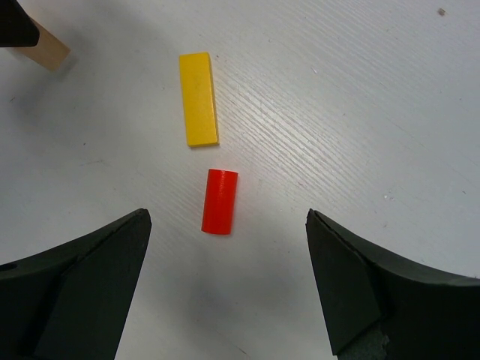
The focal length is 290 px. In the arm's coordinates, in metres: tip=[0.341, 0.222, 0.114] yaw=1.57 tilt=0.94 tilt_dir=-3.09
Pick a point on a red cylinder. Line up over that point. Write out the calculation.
Red cylinder: at (219, 205)
Going straight down, the gripper lands at: (240, 210)
Offset right in the picture ≈ -0.016 m
Offset up in the picture ≈ 0.004 m
Picture right, in the arm's axes = (cos(yaw), sin(yaw)) = (cos(1.57), sin(1.57)) = (0.001, 1.000)
Picture up, in the arm's axes = (-sin(yaw), cos(yaw)) = (-1.000, 0.001)
Move = offset right × picture right + offset up × picture up = -0.016 × (0.001, 1.000) + 0.004 × (-1.000, 0.001) = (-0.004, -0.016) m
Goal = tip + move = (0.341, 0.222) + (-0.004, -0.016) = (0.337, 0.206) m
Distance to move = √((-0.004)² + (-0.016)²) = 0.016 m
Already lined up (within 0.02 m)? 0.016 < 0.02, so yes
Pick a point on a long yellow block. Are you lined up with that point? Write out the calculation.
Long yellow block: at (196, 67)
Going straight down, the gripper lands at: (240, 210)
Offset right in the picture ≈ -0.037 m
Offset up in the picture ≈ 0.117 m
Picture right, in the arm's axes = (cos(yaw), sin(yaw)) = (cos(1.57), sin(1.57)) = (0.001, 1.000)
Picture up, in the arm's axes = (-sin(yaw), cos(yaw)) = (-1.000, 0.001)
Move = offset right × picture right + offset up × picture up = -0.037 × (0.001, 1.000) + 0.117 × (-1.000, 0.001) = (-0.117, -0.037) m
Goal = tip + move = (0.341, 0.222) + (-0.117, -0.037) = (0.224, 0.185) m
Distance to move = √((-0.117)² + (-0.037)²) = 0.123 m
Lined up (within 0.02 m)? 0.123 ≥ 0.02, so no
